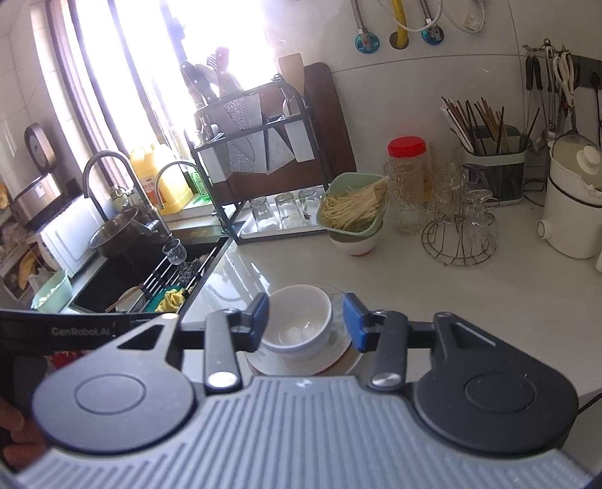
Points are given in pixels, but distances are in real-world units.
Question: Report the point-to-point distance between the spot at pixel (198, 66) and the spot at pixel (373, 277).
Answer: approx. 56.0 cm

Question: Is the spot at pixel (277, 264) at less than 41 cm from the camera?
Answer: nope

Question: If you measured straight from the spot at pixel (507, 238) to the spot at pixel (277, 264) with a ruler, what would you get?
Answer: approx. 51.1 cm

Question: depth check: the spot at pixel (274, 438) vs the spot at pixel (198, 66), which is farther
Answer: the spot at pixel (198, 66)

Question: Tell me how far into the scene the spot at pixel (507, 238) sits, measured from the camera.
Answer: approx. 46.5 cm

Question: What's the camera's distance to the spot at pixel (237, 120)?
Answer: approx. 54.3 cm

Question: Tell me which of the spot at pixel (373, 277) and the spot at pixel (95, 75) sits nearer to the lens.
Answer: the spot at pixel (373, 277)

